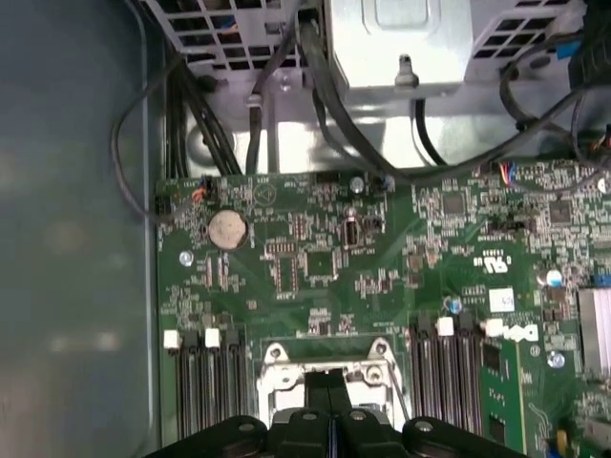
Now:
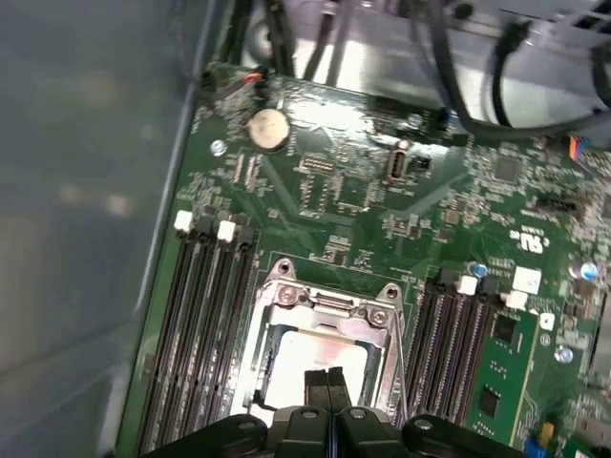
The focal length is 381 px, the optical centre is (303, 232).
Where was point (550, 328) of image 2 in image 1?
[536, 338]
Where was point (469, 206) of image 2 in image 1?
[428, 247]
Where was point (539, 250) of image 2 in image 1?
[504, 269]
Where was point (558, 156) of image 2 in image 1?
[496, 179]
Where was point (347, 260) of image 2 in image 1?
[332, 328]
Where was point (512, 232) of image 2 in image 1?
[475, 259]
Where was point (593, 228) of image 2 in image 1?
[547, 235]
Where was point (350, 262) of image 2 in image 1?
[335, 330]
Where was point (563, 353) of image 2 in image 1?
[555, 358]
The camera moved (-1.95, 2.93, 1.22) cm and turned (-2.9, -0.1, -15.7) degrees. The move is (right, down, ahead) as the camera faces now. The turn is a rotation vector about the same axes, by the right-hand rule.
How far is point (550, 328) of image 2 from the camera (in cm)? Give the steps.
Match in image 1: (536, 338)
Lens distortion: small
With the camera's turn undone = (536, 338) rotated by (2.9, 0.1, 15.7) degrees = (499, 376)
Parallax in x = 499 − 550 = -51 px
Pixels from centre = 499 − 303 = 196 px
Depth = (focal length × move right − pixels from centre × move ahead) / parallax = (381 × (-1.95) − 196 × 1.22) / (-51) = (-742.95 − 239.12) / (-51) = -982.07 / (-51) = 19.3 cm
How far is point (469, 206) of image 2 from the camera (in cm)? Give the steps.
Match in image 1: (428, 247)
Lens distortion: small
With the camera's turn undone = (428, 247) rotated by (2.9, 0.1, 15.7) degrees = (422, 261)
Parallax in y = 261 − 206 = 55 px
Pixels from centre = 261 − 232 = 29 px
Depth = (focal length × move down − pixels from centre × move ahead) / parallax = (381 × 2.93 − 29 × 1.22) / 55 = (1116.33 − 35.38) / 55 = 1080.95 / 55 = 19.7 cm
